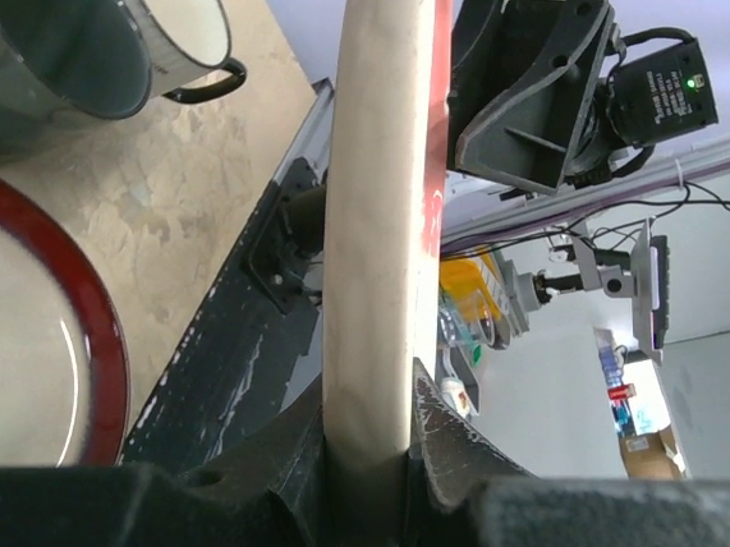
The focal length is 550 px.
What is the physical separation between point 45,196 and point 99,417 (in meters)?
0.135

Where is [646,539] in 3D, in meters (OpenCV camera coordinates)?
(0.016, 0.015, 0.029)

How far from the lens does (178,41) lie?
1.076 feet

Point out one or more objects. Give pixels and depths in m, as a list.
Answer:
- white mug (182,17): 0.340 m
- dark teal mug (9,41): 0.237 m

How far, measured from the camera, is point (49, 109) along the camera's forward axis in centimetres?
26.0

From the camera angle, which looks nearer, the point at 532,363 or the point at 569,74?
the point at 569,74

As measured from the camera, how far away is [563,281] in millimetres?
1387

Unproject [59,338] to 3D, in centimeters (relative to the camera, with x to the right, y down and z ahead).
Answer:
(-16.0, 3.4, 29.9)

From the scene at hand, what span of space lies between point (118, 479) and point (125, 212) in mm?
389

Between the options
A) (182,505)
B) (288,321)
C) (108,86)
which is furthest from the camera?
(288,321)

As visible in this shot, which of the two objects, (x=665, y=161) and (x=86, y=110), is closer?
(x=86, y=110)

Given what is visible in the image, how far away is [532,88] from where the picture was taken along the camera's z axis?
0.837ft

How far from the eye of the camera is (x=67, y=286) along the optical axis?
1.003 feet

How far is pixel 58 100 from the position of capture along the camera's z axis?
0.255 metres

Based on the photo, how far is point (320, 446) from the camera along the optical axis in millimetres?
87

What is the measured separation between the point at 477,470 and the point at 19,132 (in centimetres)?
30.9

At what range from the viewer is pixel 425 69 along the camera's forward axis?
3.28 inches

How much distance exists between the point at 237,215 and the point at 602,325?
2.984 metres
